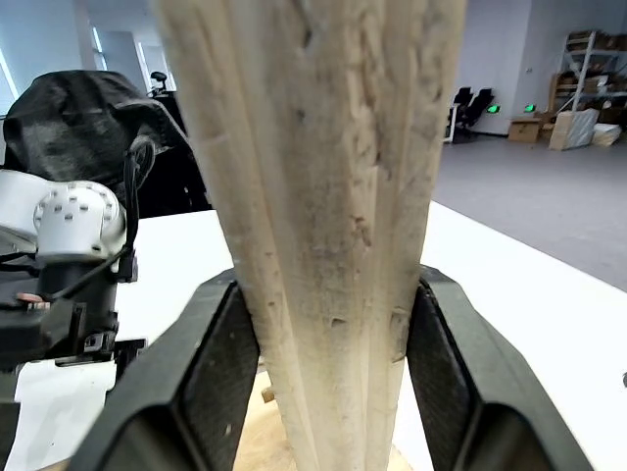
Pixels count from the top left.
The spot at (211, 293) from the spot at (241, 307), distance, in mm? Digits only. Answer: 8
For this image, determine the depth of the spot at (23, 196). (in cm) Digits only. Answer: 23.2
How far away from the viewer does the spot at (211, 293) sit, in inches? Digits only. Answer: 2.8
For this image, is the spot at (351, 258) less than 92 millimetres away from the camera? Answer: yes
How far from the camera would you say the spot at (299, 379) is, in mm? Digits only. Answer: 92
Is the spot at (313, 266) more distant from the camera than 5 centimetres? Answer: yes
